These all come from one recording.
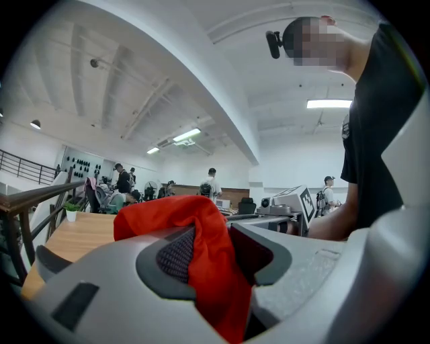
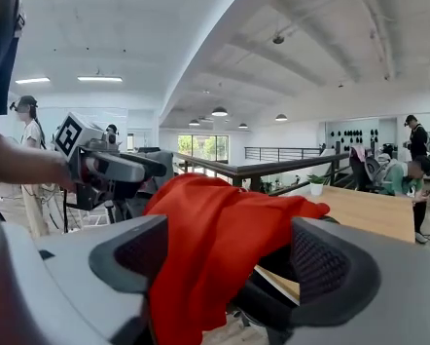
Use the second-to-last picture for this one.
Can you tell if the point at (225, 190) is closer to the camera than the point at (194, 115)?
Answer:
no
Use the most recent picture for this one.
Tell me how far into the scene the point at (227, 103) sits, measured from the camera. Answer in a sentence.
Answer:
Along the camera's viewing axis, the point at (227, 103) is 6.46 m out.
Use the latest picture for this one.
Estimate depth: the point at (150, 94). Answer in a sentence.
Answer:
Seen from the camera, the point at (150, 94) lies at a depth of 4.56 m.
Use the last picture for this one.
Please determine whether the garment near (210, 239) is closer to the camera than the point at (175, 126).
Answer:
yes
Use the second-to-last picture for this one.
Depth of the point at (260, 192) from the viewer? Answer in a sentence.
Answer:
The point at (260, 192) has a depth from the camera of 2.84 m.
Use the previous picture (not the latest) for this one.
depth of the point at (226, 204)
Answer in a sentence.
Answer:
The distance from the camera to the point at (226, 204) is 3.09 m.
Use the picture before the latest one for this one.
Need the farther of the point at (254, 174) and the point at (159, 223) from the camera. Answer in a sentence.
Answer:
Between the point at (254, 174) and the point at (159, 223), the object deeper in the scene is the point at (254, 174).
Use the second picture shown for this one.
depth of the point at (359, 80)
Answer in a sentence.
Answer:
The distance between the lens and the point at (359, 80) is 3.34 m.
